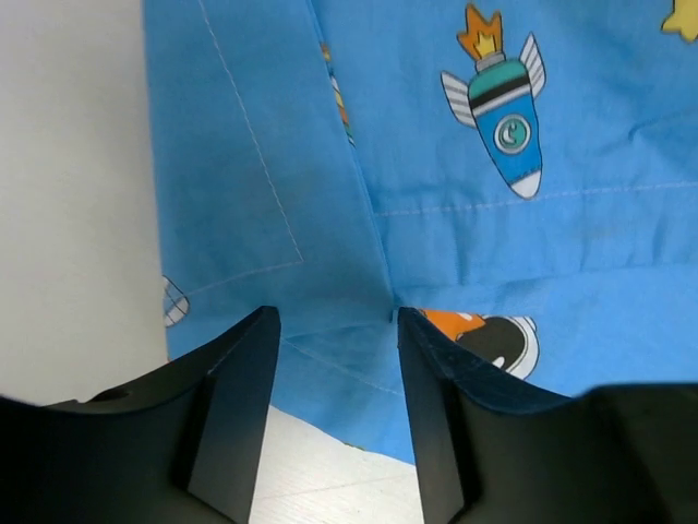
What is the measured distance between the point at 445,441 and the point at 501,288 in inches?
3.52

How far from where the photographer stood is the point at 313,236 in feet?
0.490

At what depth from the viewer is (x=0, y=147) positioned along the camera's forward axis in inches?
5.76

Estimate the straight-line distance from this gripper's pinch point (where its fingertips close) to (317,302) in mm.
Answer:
11

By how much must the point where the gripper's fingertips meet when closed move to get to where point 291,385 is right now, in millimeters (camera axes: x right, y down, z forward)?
(-19, 31, 23)

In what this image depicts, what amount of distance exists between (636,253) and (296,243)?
4.66 inches

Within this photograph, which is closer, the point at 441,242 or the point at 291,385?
the point at 441,242

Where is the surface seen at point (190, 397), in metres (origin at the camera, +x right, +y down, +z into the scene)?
(-0.028, 0.022, 0.073)

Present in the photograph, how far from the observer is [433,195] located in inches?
5.64

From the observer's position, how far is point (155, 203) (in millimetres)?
150

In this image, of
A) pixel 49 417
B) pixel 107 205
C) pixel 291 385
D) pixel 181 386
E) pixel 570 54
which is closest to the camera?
pixel 49 417

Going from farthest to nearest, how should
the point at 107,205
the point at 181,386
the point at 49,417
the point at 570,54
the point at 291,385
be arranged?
1. the point at 291,385
2. the point at 107,205
3. the point at 570,54
4. the point at 181,386
5. the point at 49,417

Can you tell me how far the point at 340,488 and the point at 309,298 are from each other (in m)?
0.094

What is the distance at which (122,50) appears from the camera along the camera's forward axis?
0.440 ft

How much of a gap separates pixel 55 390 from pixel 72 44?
13.7cm

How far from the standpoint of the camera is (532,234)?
146 millimetres

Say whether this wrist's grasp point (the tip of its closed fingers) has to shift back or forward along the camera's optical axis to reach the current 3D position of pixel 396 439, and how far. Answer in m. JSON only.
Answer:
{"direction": "forward", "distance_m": 0.029}

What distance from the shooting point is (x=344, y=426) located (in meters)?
0.177

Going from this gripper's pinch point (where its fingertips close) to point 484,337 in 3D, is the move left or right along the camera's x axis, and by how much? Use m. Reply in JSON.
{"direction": "right", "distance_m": 0.056}

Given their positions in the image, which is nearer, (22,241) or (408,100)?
(408,100)

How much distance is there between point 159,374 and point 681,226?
6.47 inches

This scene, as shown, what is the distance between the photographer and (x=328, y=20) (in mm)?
127

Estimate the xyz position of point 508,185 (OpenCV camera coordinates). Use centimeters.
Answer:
(5.2, -2.8, 14.1)

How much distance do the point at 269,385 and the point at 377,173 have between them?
7.8 centimetres

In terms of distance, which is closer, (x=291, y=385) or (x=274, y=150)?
(x=274, y=150)

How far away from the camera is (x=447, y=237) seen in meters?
0.147

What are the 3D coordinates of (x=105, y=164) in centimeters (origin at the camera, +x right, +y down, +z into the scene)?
(-8.5, -3.6, 14.6)
